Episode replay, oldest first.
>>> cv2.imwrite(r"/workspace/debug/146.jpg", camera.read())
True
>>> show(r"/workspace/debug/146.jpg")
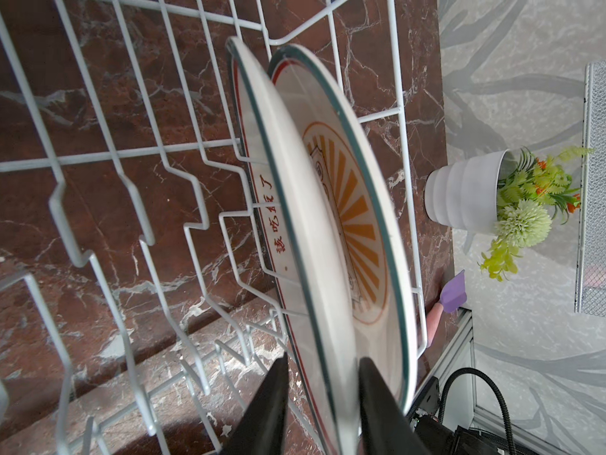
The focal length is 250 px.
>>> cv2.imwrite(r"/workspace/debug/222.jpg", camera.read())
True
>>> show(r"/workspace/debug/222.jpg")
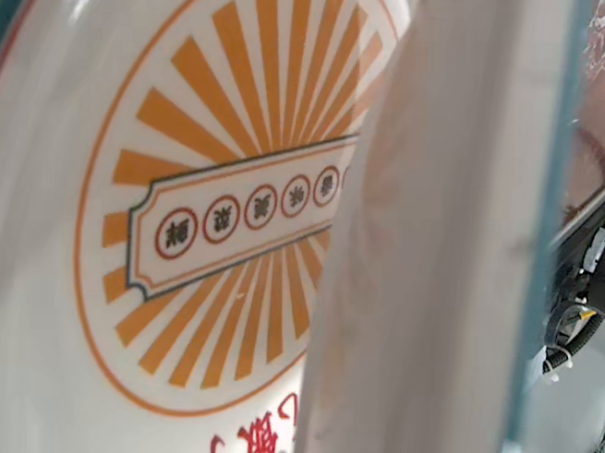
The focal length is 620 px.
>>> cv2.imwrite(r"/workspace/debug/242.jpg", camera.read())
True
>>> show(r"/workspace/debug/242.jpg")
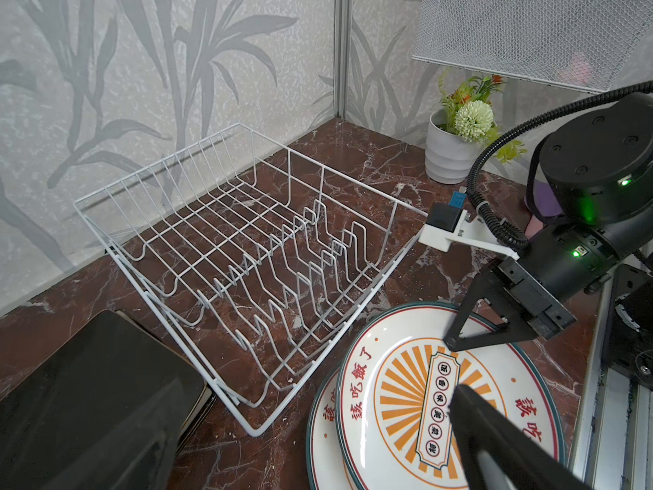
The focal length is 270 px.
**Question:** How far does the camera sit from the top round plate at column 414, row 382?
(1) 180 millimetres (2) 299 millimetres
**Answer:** 2

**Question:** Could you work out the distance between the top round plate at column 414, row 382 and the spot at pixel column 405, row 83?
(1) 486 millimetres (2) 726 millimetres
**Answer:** 2

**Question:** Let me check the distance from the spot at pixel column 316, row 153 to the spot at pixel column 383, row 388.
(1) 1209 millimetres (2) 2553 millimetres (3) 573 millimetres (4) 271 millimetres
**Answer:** 3

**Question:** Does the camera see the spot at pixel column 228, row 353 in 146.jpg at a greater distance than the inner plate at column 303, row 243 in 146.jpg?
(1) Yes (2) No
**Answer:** 1

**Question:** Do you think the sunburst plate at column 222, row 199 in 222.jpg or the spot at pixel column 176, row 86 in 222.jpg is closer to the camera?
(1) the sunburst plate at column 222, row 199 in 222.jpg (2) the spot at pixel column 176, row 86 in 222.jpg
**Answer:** 2

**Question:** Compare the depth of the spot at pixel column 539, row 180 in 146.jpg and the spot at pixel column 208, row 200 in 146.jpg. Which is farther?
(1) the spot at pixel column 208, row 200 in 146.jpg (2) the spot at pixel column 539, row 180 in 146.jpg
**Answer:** 2

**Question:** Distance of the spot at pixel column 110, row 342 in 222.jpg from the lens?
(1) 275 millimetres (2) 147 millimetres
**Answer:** 2

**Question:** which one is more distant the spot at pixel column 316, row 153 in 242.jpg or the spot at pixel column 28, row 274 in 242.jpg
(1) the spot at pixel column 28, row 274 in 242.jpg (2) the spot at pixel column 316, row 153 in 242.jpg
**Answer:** 2

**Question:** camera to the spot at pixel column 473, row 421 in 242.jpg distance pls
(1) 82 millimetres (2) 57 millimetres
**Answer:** 1

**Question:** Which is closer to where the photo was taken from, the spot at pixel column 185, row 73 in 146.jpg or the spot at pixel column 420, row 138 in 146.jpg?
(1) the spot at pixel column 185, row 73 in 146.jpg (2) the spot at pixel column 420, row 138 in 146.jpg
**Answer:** 1

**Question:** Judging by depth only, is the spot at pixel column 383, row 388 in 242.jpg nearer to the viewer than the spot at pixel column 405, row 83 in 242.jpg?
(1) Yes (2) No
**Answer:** 1

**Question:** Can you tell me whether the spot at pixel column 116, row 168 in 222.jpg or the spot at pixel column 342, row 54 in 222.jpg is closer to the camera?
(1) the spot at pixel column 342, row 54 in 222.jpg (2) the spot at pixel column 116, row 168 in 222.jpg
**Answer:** 2

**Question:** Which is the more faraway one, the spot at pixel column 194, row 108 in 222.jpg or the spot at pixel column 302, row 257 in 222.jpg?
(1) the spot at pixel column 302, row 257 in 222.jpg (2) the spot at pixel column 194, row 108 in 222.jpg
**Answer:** 1

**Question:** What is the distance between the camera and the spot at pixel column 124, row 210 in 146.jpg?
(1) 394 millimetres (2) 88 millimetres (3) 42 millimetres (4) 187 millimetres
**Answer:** 4

